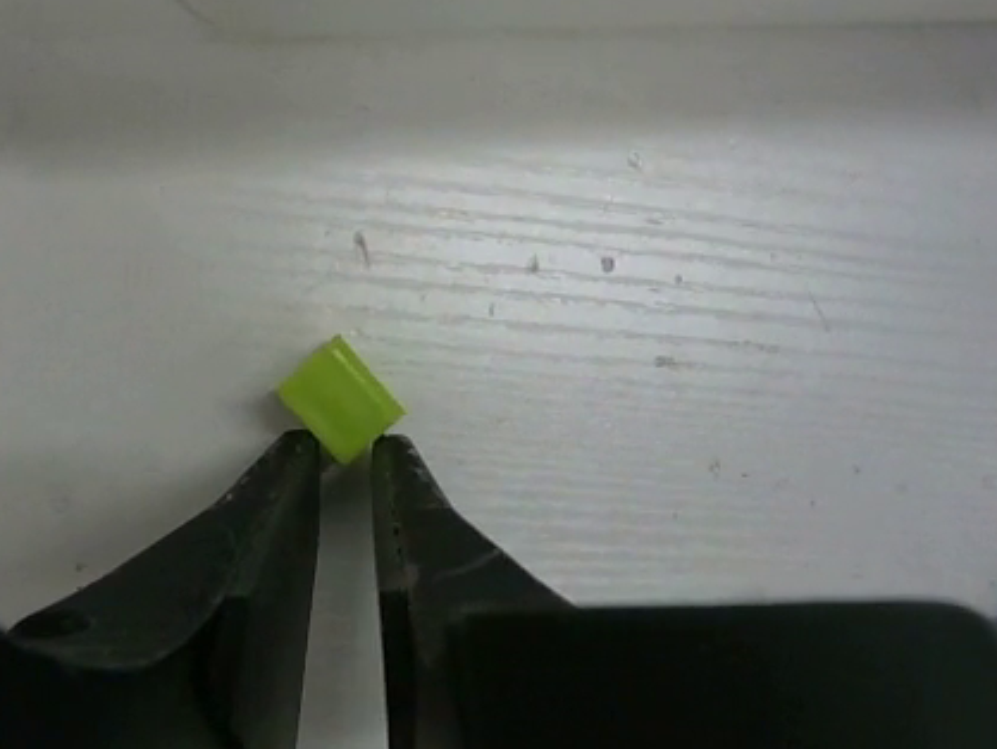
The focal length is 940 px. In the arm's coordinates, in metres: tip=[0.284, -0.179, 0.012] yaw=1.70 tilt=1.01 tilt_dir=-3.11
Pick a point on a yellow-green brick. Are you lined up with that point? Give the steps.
Yellow-green brick: pixel (332, 392)
Where the gripper would land, going straight down: (358, 453)
Error right in the image ≈ -0.005 m
Error up in the image ≈ 0.010 m
Image right, in the arm's axes = (cos(yaw), sin(yaw)) = (cos(1.70), sin(1.70)) = (-0.129, 0.992)
Image up, in the arm's axes = (-sin(yaw), cos(yaw)) = (-0.992, -0.129)
Move = error right × image right + error up × image up = -0.005 × (-0.129, 0.992) + 0.010 × (-0.992, -0.129) = (-0.009, -0.006) m
Goal = tip + move = (0.284, -0.179) + (-0.009, -0.006) = (0.275, -0.185) m
Length of the move = √((-0.009)² + (-0.006)²) = 0.011 m
Lined up (within 0.02 m)? 0.011 < 0.02, so yes
